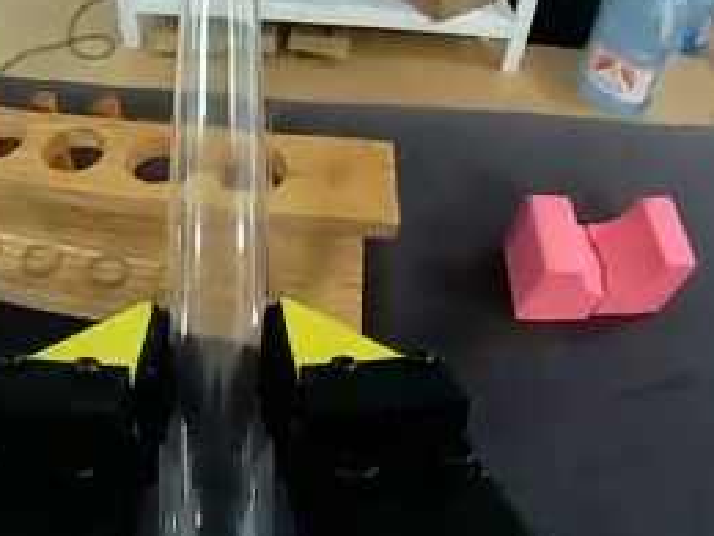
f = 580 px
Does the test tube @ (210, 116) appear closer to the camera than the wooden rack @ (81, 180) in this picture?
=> Yes.
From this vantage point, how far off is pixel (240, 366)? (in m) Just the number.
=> 0.111
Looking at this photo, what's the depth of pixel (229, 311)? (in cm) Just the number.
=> 11.2
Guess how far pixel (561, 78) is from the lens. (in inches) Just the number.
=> 65.0
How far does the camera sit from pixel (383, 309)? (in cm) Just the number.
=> 25.4
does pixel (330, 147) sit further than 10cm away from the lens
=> Yes.
